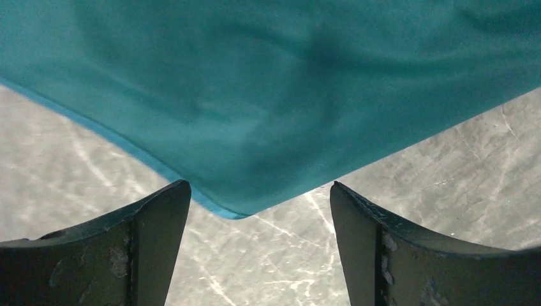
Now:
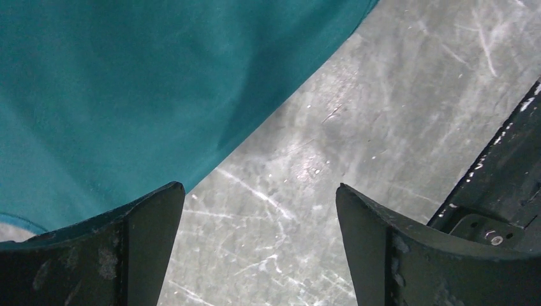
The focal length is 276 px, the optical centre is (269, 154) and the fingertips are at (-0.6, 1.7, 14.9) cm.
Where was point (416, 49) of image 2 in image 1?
out of view
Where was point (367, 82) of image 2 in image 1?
[488, 169]
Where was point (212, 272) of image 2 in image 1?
[245, 274]
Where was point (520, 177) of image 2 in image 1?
out of view
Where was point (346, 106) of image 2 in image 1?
[456, 182]
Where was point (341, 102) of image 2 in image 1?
[453, 177]
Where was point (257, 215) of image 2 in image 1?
[316, 243]
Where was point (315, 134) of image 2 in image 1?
[412, 195]
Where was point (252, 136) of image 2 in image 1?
[353, 175]
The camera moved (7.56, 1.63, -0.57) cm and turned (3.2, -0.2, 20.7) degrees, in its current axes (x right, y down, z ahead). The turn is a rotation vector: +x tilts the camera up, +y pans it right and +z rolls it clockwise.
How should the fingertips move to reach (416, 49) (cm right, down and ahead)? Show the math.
Same point in image 1: out of view, so can't triangulate
Depth ≈ 17.9 cm
Right of the camera = (x - centre x) · depth / focal length = (416 - 269) · 17.9 / 276 = 9.5 cm
Down from the camera = (y - centre y) · depth / focal length = (49 - 154) · 17.9 / 276 = -6.8 cm
Offset = (right, down, depth) - fingertips = (9.5, -6.8, 17.9) - (-0.6, 1.7, 14.9) = (10.1, -8.5, 3.0) cm
Between the fingers? no
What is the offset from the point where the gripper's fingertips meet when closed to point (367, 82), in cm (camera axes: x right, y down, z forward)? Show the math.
Same point in image 1: (488, 169)
Lens distortion: small
Corrected for the turn = (488, 169) rotated by (-3.2, 0.2, -20.7) degrees = (483, 106)
Disparity in x = 483 - 367 = 116 px
Pixels from centre = 483 - 269 = 214 px
Depth = (focal length · move right - pixels from centre · move ahead) / disparity = (276 · 7.56 - 214 · (-0.57)) / 116 = (2086.56 - (-121.98)) / 116 = 2208.54 / 116 = 19.0 cm
Right of the camera = (x - centre x) · depth / focal length = (367 - 269) · 19.0 / 276 = 6.7 cm
Down from the camera = (y - centre y) · depth / focal length = (82 - 154) · 19.0 / 276 = -5.0 cm
Offset = (right, down, depth) - fingertips = (6.7, -5.0, 19.0) - (-0.6, 1.7, 14.9) = (7.3, -6.7, 4.1) cm
Between the fingers? no
